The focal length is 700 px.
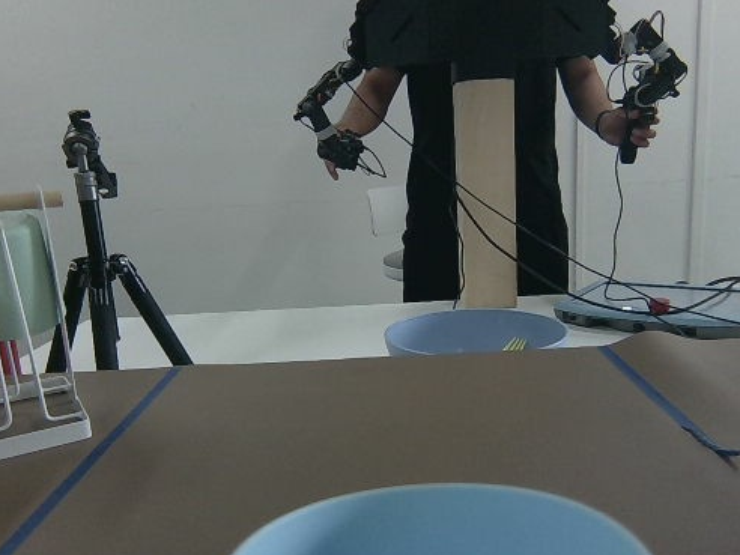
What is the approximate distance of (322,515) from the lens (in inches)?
7.90

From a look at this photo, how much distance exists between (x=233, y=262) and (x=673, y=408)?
2.129m

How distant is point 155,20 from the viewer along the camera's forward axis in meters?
2.339

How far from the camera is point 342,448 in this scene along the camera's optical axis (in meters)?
0.456

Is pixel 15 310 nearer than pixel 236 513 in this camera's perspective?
No

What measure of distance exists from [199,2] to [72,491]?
7.235 feet

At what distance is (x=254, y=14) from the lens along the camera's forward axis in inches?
92.58

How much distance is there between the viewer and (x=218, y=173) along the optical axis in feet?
8.001

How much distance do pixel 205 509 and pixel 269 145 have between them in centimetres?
213.8

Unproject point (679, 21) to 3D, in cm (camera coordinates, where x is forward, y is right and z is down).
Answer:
(240.4, 104.9, -86.7)

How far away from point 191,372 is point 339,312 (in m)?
0.646

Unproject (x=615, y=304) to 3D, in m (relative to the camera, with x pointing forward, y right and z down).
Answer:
(1.097, 0.388, 0.043)

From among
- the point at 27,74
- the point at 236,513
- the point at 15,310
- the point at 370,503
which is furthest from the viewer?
the point at 27,74

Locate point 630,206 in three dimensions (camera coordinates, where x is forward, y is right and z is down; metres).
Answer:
(2.516, 0.937, -0.253)

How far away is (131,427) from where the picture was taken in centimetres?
51.2

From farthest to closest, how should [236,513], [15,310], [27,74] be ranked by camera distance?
1. [27,74]
2. [15,310]
3. [236,513]

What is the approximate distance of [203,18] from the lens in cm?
234.6

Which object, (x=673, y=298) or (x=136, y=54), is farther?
(x=136, y=54)

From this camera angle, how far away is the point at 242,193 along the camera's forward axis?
2455 mm

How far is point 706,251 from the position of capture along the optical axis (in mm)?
2553

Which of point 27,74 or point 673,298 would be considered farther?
point 27,74

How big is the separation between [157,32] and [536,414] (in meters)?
2.214

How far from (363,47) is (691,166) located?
173.3 cm
